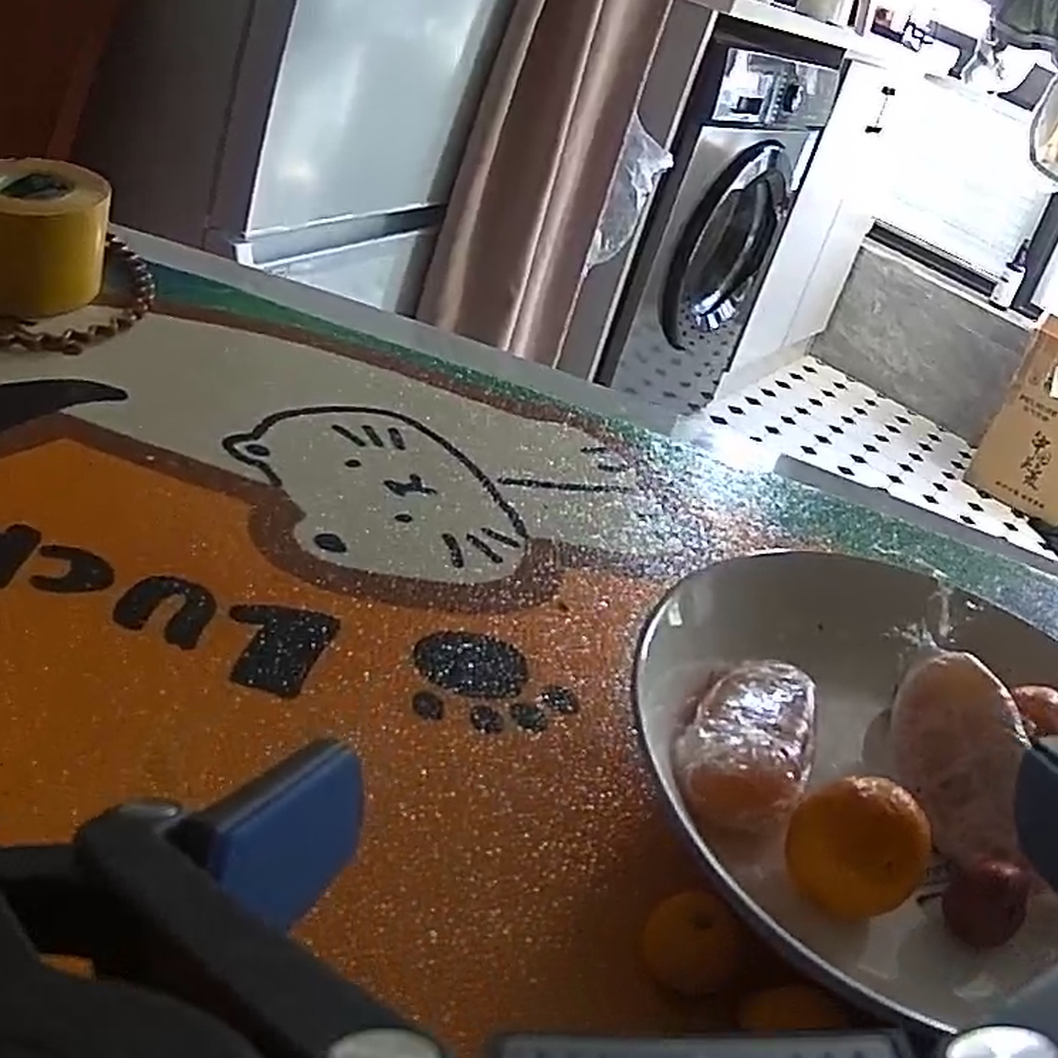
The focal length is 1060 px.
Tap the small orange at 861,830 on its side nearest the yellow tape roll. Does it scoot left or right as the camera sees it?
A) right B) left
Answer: A)
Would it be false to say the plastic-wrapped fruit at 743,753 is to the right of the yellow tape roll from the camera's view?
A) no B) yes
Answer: A)
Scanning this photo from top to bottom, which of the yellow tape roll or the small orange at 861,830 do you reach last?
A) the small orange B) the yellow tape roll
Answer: A)
